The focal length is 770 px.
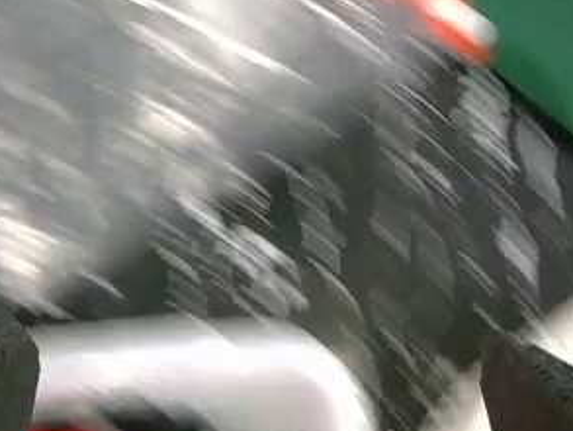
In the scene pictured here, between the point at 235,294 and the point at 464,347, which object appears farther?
the point at 464,347

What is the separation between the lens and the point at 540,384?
118mm

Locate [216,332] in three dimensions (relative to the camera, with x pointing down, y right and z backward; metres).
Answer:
(0.063, -0.038, -0.408)

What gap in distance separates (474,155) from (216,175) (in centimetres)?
18.3

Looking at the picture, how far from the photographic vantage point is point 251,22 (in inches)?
17.81

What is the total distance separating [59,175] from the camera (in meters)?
0.388

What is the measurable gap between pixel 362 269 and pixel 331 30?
14.8 cm

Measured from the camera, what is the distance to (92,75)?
15.95 inches

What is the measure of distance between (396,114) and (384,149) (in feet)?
0.085

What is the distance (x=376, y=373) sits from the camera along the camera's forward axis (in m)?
0.446

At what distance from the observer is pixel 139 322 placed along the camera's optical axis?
1.284ft

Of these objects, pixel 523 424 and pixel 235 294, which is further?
pixel 235 294

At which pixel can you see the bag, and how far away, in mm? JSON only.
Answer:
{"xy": [85, 26], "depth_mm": 408}

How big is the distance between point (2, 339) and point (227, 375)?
17.4 cm

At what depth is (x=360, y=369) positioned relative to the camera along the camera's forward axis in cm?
44.1

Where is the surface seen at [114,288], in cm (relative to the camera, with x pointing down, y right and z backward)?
(3.8, -8.8, -38.9)

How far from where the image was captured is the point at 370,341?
0.448 metres

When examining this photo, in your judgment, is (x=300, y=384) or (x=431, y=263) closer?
(x=300, y=384)
